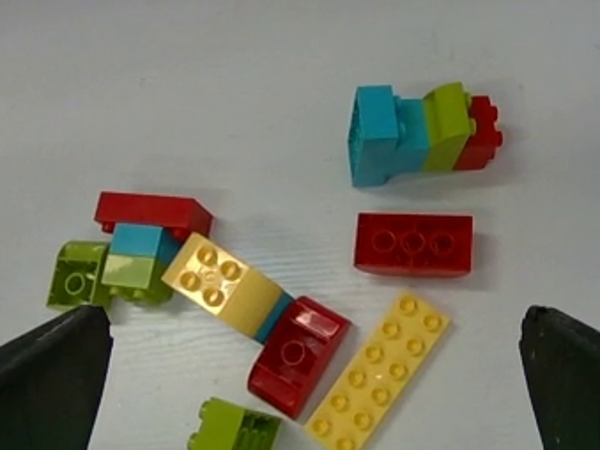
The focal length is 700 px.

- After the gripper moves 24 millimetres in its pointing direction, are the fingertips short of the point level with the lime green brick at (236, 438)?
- Yes
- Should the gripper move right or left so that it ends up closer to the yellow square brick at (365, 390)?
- Right
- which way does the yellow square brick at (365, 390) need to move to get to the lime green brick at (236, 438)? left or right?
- Left
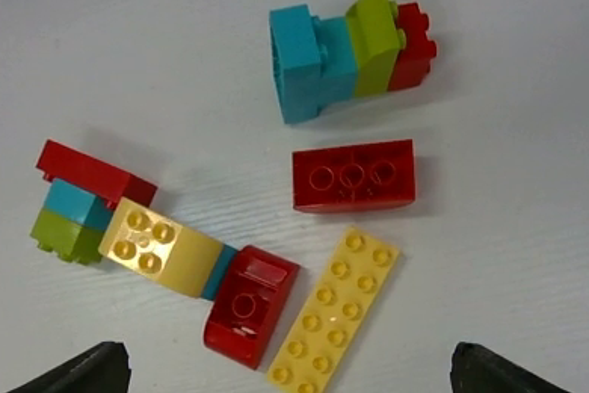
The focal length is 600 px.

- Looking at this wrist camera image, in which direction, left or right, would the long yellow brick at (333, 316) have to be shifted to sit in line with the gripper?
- Left
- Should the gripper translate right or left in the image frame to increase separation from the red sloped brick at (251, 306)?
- Right
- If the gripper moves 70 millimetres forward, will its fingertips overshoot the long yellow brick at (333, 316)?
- No
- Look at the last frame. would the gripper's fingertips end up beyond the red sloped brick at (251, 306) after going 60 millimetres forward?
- No
